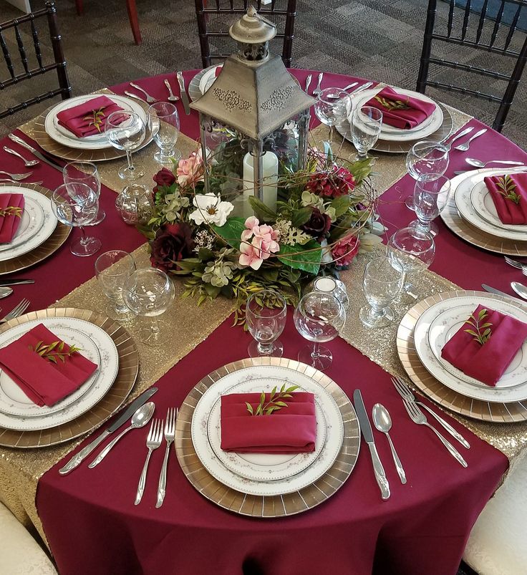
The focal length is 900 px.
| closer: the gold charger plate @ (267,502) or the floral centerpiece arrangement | the gold charger plate |
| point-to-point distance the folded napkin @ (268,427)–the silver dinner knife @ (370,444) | 0.6 ft |
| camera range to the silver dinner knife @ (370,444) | 5.4 ft |
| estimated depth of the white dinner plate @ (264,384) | 5.6 ft |
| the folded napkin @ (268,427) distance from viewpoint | 5.3 ft |
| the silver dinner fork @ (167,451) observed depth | 5.3 ft |
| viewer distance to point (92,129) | 7.3 ft |
